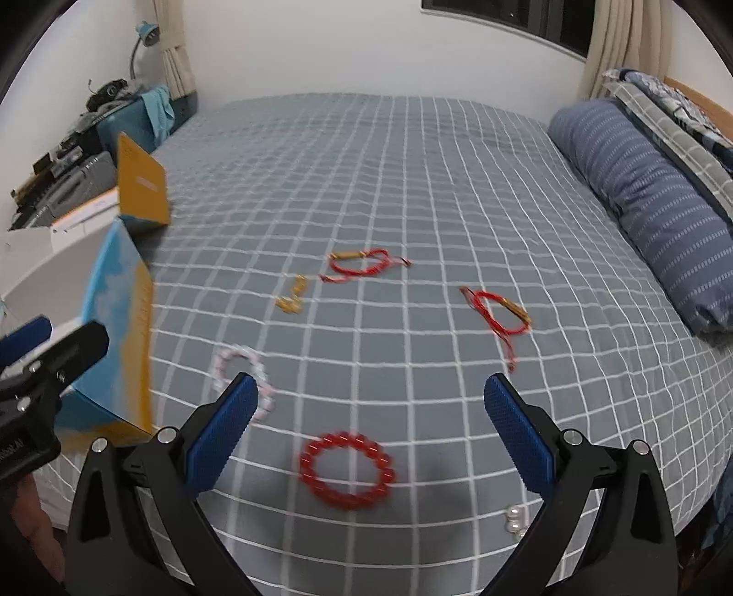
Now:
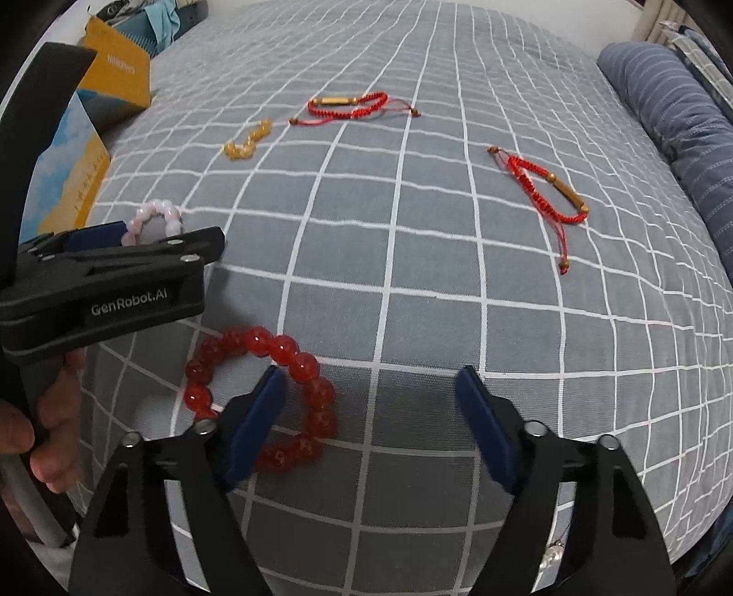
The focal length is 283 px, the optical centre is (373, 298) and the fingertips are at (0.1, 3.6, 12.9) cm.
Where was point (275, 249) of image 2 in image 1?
[341, 385]
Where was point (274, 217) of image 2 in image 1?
[335, 363]
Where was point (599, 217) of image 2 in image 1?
[541, 319]
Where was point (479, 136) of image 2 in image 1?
[454, 274]
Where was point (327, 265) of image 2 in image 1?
[375, 392]
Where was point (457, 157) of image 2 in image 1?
[440, 301]
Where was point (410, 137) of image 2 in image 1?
[408, 289]
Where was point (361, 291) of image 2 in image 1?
[397, 405]
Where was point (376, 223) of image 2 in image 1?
[398, 363]
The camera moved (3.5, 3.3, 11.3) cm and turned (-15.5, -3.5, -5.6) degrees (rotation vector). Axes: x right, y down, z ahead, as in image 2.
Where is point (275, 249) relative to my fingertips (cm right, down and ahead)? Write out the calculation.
Same point in image 1: (341, 385)
Lens distortion: small
With the camera's turn undone = (341, 385) rotated by (15.5, 3.5, 5.6) degrees = (355, 303)
Disparity in x = 355 - 275 = 80 px
Pixels from centre = 355 - 373 = -18 px
Depth = (focal length * move right - pixels from centre * move ahead) / disparity = (283 * 3.5 - (-18) * 11.3) / 80 = (990.5 - (-203.4)) / 80 = 1193.9 / 80 = 14.9 cm
Right of the camera ≈ -5.5 cm
Down from the camera ≈ -2.7 cm
Offset = (right, down, depth) - fingertips = (-5.5, -2.7, 14.9) - (0.1, 3.6, 12.9) = (-5.6, -6.3, 2.0) cm
Would closing now pinch that exact spot? no
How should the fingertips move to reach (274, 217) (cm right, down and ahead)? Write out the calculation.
Same point in image 1: (335, 363)
Lens distortion: too large to triangulate
Depth ≈ 15.1 cm
Right of the camera ≈ -5.7 cm
Down from the camera ≈ -4.7 cm
Offset = (right, down, depth) - fingertips = (-5.7, -4.7, 15.1) - (0.1, 3.6, 12.9) = (-5.8, -8.3, 2.2) cm
Would closing now pinch that exact spot? no
